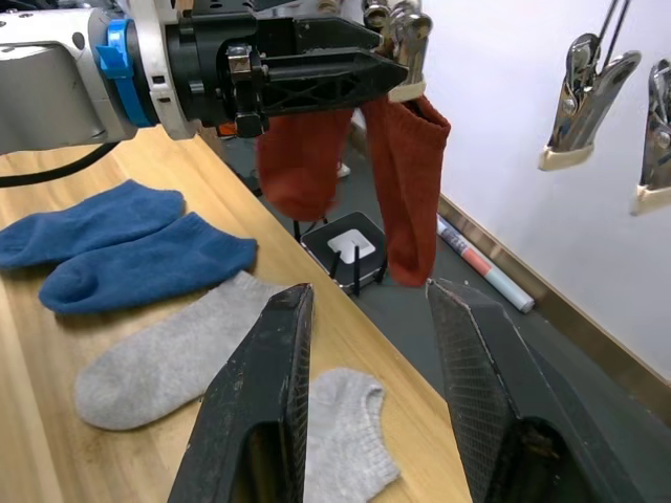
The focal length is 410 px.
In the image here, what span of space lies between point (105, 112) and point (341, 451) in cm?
23.7

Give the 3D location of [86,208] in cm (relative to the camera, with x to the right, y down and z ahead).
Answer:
(-25.2, -4.9, 40.8)

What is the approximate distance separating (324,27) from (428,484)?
0.27 metres

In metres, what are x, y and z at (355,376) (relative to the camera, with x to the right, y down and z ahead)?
(0.015, 0.088, 0.296)

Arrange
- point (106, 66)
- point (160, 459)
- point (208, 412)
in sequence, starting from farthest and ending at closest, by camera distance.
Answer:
point (160, 459) → point (106, 66) → point (208, 412)

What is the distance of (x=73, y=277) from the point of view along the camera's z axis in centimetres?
33.3

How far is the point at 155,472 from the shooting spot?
0.26 metres

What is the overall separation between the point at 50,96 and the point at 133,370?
0.20 m

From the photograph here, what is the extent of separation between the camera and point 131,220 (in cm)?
40.1

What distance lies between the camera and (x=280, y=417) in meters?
0.06

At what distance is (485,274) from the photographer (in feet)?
4.80

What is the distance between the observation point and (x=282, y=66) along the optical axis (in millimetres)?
181

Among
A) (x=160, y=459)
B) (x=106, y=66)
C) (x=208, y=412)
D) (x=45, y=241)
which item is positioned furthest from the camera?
(x=45, y=241)

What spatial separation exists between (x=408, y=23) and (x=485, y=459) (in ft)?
0.63

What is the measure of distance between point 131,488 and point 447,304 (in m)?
0.26

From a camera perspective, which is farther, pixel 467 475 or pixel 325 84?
pixel 325 84

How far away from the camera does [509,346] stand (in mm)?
68

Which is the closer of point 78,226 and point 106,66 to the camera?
point 106,66

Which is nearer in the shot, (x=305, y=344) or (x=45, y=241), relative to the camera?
(x=305, y=344)

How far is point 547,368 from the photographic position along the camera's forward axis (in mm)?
65

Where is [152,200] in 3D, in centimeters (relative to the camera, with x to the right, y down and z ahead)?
(-18.7, -5.6, 41.5)

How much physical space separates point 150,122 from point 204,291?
17.9 centimetres

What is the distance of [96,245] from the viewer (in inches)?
14.74
